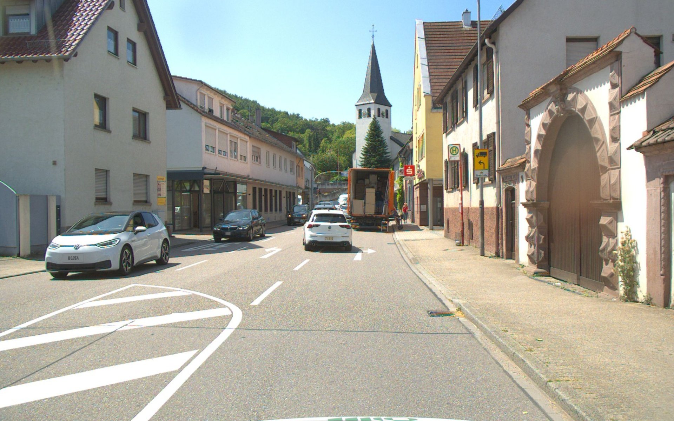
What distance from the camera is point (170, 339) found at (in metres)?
6.52

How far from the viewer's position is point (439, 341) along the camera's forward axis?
21.9 ft

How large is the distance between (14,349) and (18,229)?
47.4 ft

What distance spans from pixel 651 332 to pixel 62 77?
20711 mm

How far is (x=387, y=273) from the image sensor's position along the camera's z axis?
548 inches

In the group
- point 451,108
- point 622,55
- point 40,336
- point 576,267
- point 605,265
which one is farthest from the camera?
point 451,108

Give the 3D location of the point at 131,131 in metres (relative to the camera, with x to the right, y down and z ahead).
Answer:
(-9.68, -3.33, 26.01)

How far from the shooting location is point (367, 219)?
1475 inches

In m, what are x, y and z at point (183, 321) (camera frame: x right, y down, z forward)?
(-2.13, 1.47, 7.61)

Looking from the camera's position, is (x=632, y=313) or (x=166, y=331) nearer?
(x=166, y=331)

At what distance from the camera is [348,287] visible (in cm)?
1122

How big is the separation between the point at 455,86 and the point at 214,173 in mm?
17967

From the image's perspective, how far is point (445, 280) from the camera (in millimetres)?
12244

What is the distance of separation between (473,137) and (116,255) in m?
13.1

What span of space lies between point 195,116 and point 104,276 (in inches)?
879

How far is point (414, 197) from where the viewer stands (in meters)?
47.9

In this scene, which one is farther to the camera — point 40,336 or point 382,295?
point 382,295

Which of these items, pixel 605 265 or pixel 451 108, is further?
pixel 451 108

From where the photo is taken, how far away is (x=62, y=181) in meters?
20.7

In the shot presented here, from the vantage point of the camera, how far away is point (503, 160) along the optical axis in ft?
55.0

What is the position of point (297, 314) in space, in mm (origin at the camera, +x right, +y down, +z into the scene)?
(-662, 1505, 8315)

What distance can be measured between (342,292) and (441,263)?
6339 millimetres

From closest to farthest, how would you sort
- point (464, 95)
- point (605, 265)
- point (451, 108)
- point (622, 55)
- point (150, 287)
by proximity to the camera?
point (622, 55)
point (605, 265)
point (150, 287)
point (464, 95)
point (451, 108)
